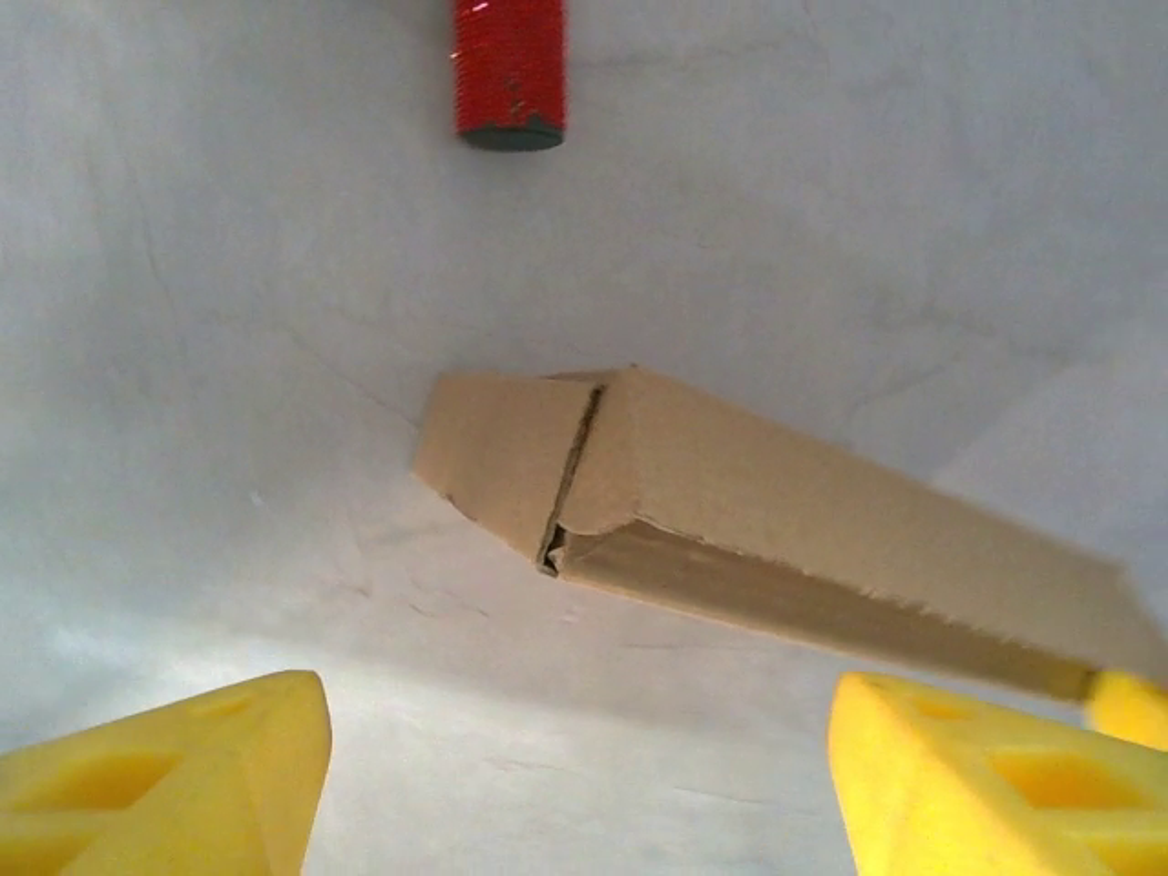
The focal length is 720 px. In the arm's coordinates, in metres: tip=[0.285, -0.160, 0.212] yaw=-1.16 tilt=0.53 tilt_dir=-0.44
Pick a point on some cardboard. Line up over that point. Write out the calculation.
Cardboard: pixel (634, 484)
Where the gripper would land: (365, 480)
Error right in the image: about 0.023 m
Error up in the image: about 0.024 m
Image right, in the arm's axes = (cos(yaw), sin(yaw)) = (cos(-1.16), sin(-1.16)) = (0.399, -0.917)
Image up, in the arm's axes = (-sin(yaw), cos(yaw)) = (0.917, 0.399)
Move = error right * image right + error up * image up = 0.023 * (0.399, -0.917) + 0.024 * (0.917, 0.399) = (0.031, -0.012) m
Target = tip + move = (0.285, -0.160) + (0.031, -0.012) = (0.316, -0.172) m
Distance to move = sqrt(0.031^2 + (-0.012)^2) = 0.033 m
Lined up before the move (within 0.02 m)? 0.033 >= 0.02, so no
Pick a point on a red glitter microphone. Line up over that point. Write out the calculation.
Red glitter microphone: pixel (508, 41)
Where the gripper would land: (365, 480)
Error right in the image: about 0.044 m
Error up in the image: about 0.148 m
Image right, in the arm's axes = (cos(yaw), sin(yaw)) = (cos(-1.16), sin(-1.16)) = (0.399, -0.917)
Image up, in the arm's axes = (-sin(yaw), cos(yaw)) = (0.917, 0.399)
Move = error right * image right + error up * image up = 0.044 * (0.399, -0.917) + 0.148 * (0.917, 0.399) = (0.153, 0.019) m
Target = tip + move = (0.285, -0.160) + (0.153, 0.019) = (0.438, -0.141) m
Distance to move = sqrt(0.153^2 + 0.019^2) = 0.154 m
Lined up before the move (within 0.02 m)? 0.154 >= 0.02, so no
